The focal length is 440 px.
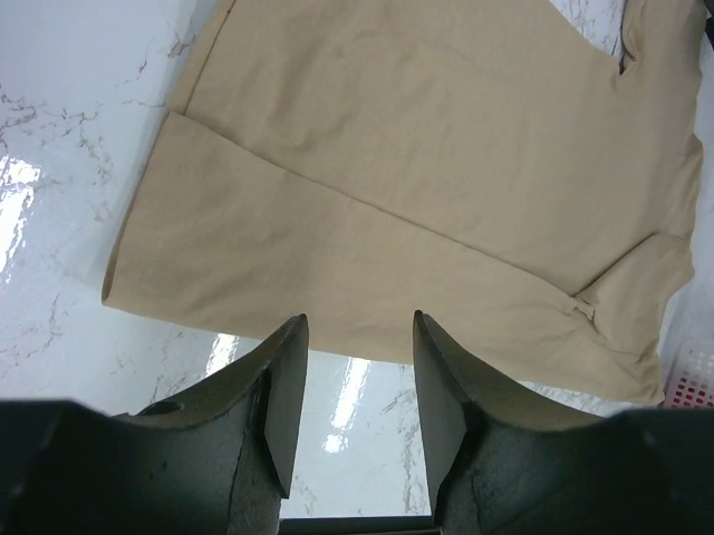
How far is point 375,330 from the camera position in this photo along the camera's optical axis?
1.124ft

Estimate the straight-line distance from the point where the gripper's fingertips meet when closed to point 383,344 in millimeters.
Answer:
205

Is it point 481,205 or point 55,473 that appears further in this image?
point 481,205

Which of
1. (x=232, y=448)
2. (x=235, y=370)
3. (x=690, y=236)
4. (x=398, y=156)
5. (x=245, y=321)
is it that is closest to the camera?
(x=232, y=448)

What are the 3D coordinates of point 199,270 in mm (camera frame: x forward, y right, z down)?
(263, -99, 1)

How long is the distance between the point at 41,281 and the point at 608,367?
1.907 ft

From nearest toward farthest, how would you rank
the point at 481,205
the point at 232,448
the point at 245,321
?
1. the point at 232,448
2. the point at 245,321
3. the point at 481,205

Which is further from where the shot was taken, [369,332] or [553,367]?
[553,367]

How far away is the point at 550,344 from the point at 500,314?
96 millimetres

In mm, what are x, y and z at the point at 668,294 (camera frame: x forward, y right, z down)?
(593, 419, 35)

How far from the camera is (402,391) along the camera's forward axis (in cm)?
36.7

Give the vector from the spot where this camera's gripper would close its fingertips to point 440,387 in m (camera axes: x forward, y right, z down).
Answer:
(-0.051, 0.019, 0.008)

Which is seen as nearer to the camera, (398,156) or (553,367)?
(398,156)

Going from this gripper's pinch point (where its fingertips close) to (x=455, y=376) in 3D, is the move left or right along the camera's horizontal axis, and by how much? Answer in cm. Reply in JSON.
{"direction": "right", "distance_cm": 2.1}

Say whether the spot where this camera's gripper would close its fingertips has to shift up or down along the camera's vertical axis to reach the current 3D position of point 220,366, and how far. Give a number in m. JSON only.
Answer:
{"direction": "down", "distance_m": 0.044}

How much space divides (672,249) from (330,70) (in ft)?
1.75

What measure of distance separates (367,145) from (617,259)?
0.37m

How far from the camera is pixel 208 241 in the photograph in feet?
0.87

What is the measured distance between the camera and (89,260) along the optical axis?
0.770 feet

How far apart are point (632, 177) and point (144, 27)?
509mm

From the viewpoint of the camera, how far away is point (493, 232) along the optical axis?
0.39 metres

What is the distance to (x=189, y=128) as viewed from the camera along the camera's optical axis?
0.25 metres

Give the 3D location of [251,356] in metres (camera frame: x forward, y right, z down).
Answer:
(0.106, -0.027, 0.021)

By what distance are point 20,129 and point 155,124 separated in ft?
0.20

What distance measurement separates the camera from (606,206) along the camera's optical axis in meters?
0.48

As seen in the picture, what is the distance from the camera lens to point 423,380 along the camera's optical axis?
12.5 cm

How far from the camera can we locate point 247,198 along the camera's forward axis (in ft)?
0.90
